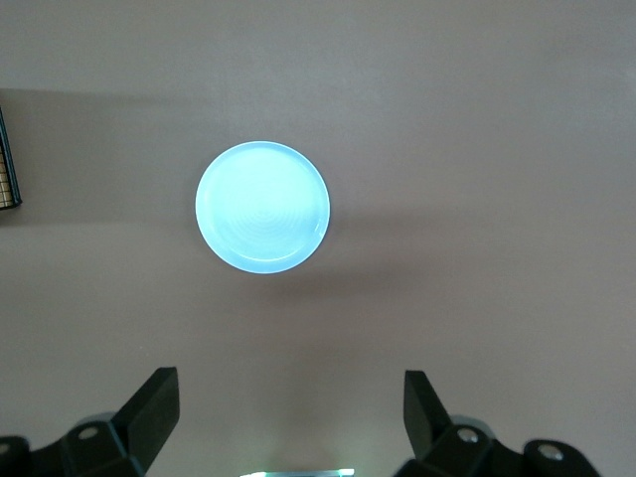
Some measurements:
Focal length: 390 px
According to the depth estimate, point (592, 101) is 52.6 cm from the camera.
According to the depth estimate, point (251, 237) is 55.4 cm from the camera.
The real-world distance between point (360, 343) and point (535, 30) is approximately 50.0 cm.
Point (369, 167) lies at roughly 53.9 cm from the camera.
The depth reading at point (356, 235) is 55.9 cm.
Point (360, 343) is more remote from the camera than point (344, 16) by 10.2 cm.
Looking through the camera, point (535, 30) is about 50.4 cm away.
